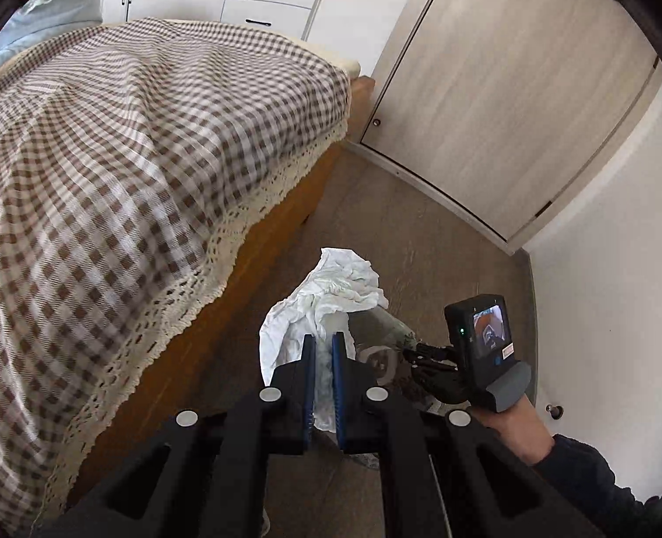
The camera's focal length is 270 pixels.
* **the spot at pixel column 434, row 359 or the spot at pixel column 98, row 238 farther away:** spot at pixel column 434, row 359
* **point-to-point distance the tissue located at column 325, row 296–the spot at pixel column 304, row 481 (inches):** 19.6
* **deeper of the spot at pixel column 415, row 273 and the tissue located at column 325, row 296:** spot at pixel column 415, row 273
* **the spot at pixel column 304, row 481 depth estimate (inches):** 16.3
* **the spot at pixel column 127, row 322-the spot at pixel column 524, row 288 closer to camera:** spot at pixel column 127, row 322
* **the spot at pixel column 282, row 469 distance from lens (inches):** 16.5
